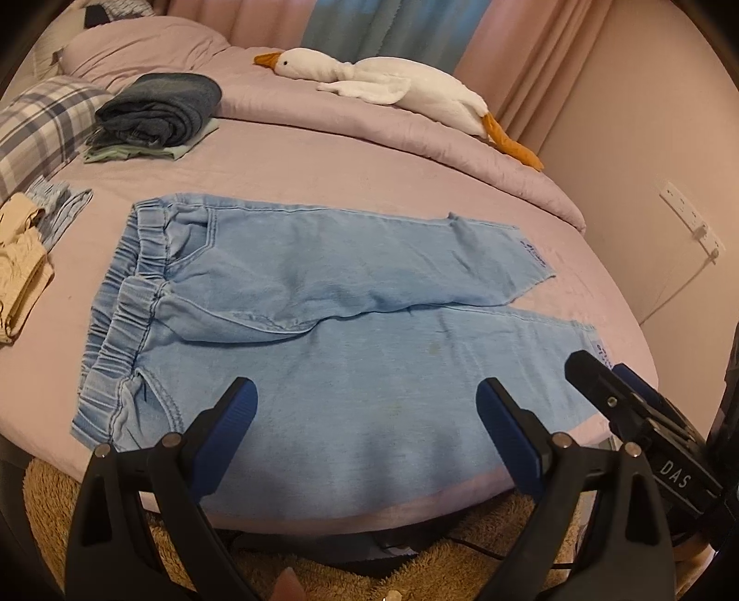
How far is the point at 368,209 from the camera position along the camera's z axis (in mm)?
399

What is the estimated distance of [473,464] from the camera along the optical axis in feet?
0.667

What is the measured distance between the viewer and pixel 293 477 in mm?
157

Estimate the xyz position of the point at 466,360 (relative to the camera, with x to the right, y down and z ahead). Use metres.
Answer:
(0.097, 0.059, 0.273)

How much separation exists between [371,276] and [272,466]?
18.7cm

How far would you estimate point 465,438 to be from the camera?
218mm

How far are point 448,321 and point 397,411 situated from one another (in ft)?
0.409

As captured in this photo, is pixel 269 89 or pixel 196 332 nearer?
pixel 196 332

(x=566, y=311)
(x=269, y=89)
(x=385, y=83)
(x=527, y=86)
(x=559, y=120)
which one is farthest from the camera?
(x=559, y=120)

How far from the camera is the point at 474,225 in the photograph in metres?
0.464

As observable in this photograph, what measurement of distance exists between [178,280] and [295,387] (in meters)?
0.136

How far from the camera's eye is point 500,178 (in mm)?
686

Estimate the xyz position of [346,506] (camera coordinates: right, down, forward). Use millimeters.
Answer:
(-17, 139, 155)

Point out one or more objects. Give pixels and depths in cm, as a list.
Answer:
- pink bed (322,156): 47.3 cm
- light blue pants (322,295): 24.0 cm

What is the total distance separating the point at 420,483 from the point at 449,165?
707 millimetres

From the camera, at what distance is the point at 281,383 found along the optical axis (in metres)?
0.198

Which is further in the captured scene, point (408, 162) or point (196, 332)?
point (408, 162)

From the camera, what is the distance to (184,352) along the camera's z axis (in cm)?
18.1
